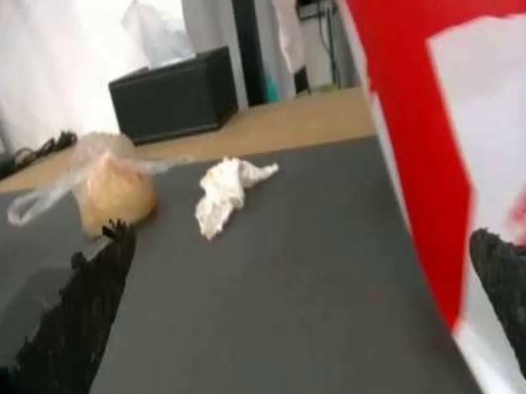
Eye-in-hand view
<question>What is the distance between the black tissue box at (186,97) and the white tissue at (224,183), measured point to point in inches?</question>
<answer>Approximately 13.4 in.</answer>
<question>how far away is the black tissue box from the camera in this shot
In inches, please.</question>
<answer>Depth: 28.3 in.</answer>
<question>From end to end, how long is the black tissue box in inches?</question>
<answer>around 9.0 in</answer>
